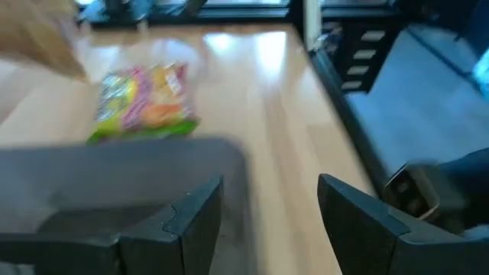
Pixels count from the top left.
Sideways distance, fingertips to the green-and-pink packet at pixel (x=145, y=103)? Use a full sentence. The side offset from the fingertips to the green-and-pink packet at pixel (x=145, y=103) works out to 0.126 m to the left.
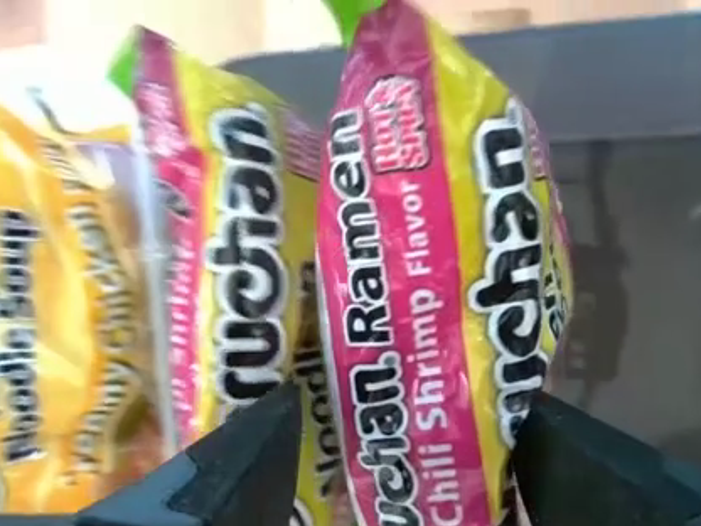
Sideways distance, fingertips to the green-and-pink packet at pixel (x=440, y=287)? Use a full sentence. The side offset from the fingertips to the green-and-pink packet at pixel (x=440, y=287) works out to 0.005 m to the right.
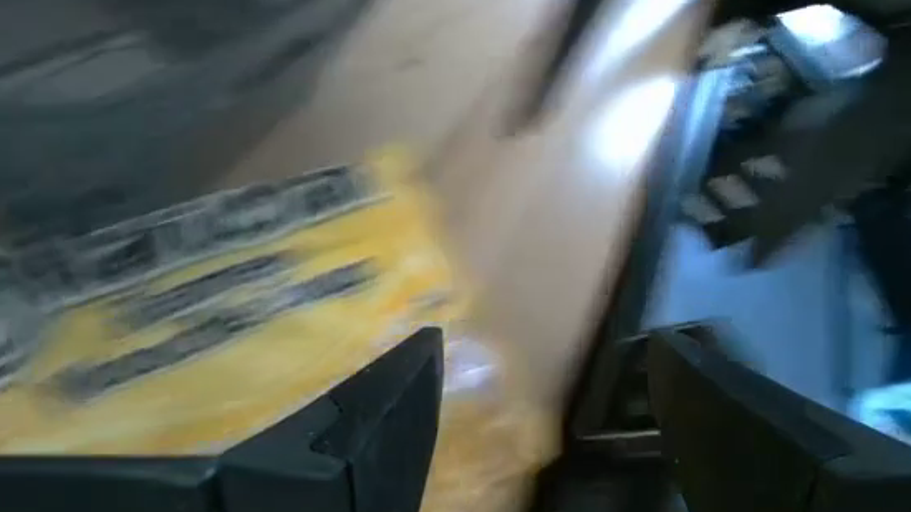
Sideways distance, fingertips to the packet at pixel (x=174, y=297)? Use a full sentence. The side offset from the fingertips to the packet at pixel (x=174, y=297) works out to 0.094 m to the left.
